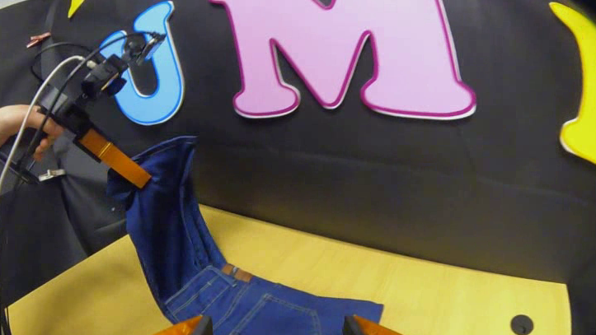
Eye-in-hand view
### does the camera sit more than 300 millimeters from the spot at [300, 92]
yes

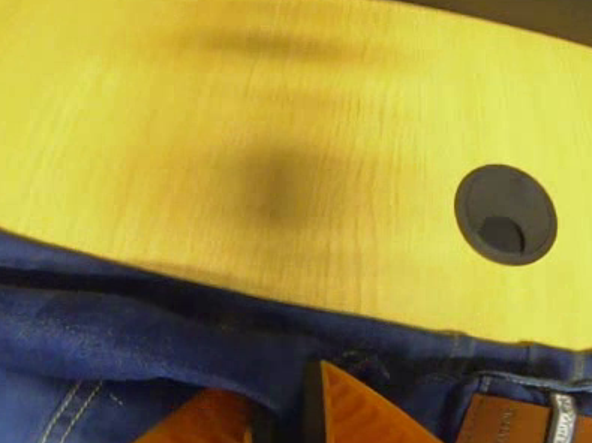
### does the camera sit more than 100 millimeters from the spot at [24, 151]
yes

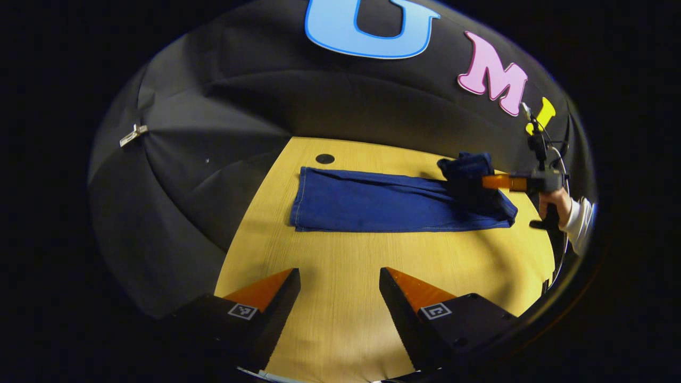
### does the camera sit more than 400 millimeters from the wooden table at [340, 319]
no

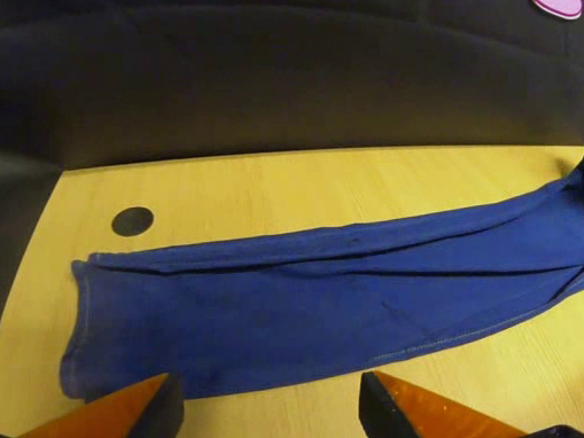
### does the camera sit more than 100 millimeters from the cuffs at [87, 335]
yes

